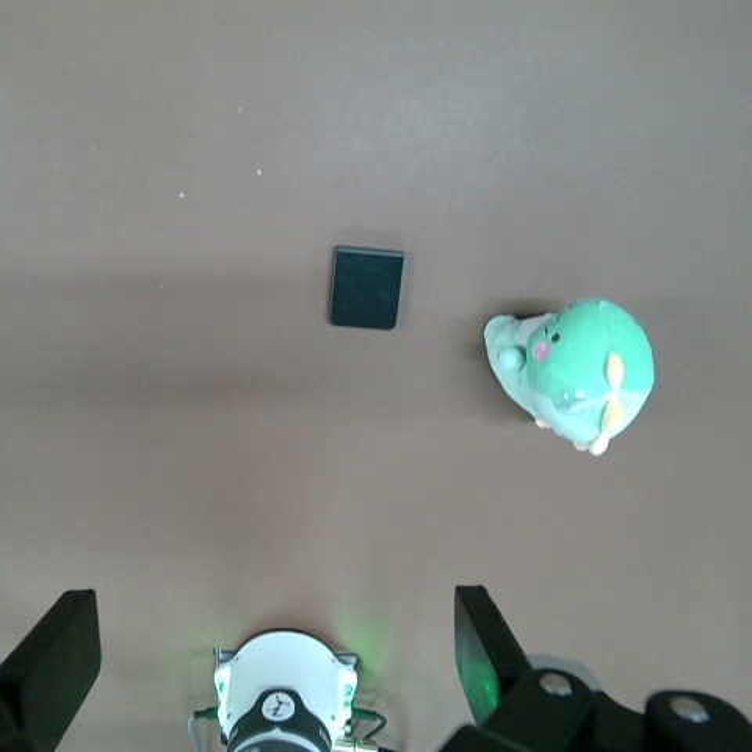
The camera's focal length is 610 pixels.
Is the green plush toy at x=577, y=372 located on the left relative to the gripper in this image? nope
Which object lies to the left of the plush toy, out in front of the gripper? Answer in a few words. A dark, flat square object
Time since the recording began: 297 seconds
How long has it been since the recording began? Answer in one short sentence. It has been 297 seconds since the recording began.
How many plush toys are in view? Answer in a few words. One plush toy
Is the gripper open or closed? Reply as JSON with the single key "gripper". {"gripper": "open"}
